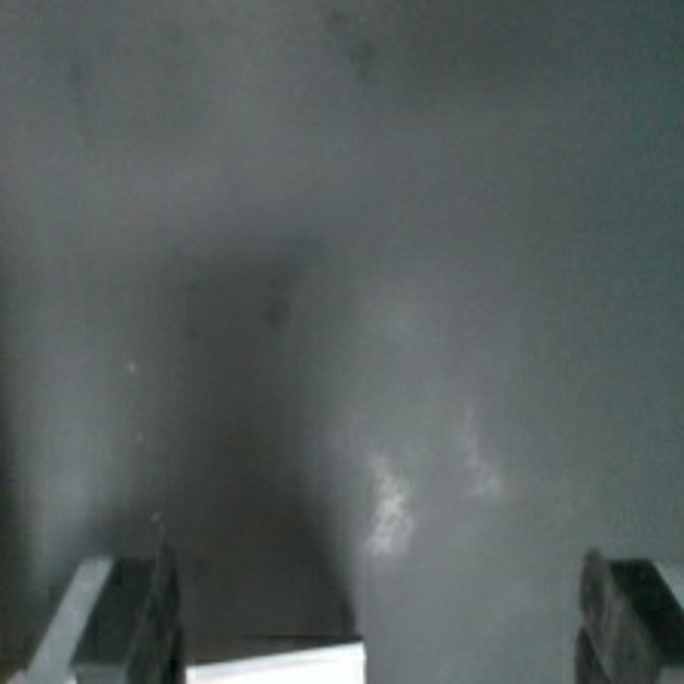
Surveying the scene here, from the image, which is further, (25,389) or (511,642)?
(511,642)

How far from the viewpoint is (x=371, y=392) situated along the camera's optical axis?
0.14 meters

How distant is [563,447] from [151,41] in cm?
13.3

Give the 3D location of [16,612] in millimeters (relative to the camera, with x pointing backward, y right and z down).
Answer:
(-144, -99, 46)

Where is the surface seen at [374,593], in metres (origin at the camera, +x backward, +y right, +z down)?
(-0.157, 0.009, 0.047)

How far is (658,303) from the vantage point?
14.4 centimetres

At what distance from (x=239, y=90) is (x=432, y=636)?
0.12 metres

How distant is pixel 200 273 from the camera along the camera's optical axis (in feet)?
0.41

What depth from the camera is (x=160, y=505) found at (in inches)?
5.54

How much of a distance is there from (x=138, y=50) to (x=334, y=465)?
0.08 meters

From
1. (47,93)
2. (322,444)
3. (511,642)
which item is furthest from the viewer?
(511,642)

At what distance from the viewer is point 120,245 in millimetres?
122

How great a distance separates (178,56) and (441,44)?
6.3 cm

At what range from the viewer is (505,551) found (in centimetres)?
15.9

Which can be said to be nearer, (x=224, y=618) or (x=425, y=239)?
(x=425, y=239)

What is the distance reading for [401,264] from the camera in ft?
0.43

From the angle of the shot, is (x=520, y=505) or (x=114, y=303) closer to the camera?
(x=114, y=303)

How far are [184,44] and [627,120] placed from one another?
0.11 metres

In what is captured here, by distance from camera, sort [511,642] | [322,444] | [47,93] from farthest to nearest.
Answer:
[511,642], [322,444], [47,93]

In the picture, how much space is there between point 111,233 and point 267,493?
0.06 metres

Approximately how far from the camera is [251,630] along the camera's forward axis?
0.508ft

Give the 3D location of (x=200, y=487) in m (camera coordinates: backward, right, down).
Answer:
(-0.141, -0.043, 0.025)

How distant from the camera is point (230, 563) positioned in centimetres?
14.8
